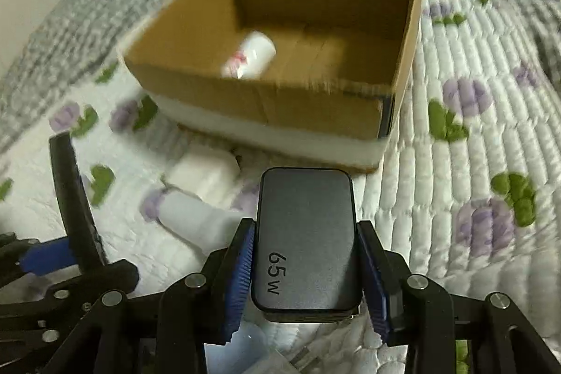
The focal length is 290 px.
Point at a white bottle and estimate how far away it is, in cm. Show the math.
Location: (248, 54)
Edges: (237, 50), (263, 71)
Size in pixels = √((263 - 237)² + (71 - 50)²) = 33 px
Real size ≈ 3.3 cm
Distance = focal length × real size / size in pixels = 290 × 3.3 / 33 = 29.0 cm
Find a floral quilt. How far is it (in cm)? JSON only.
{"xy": [491, 166], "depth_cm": 17.8}
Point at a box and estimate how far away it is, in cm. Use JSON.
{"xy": [279, 99], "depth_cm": 16.6}
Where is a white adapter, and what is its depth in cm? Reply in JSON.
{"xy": [204, 168], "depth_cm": 22.8}
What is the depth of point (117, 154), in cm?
25.5
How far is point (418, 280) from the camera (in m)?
0.072
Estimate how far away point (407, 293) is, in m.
0.068
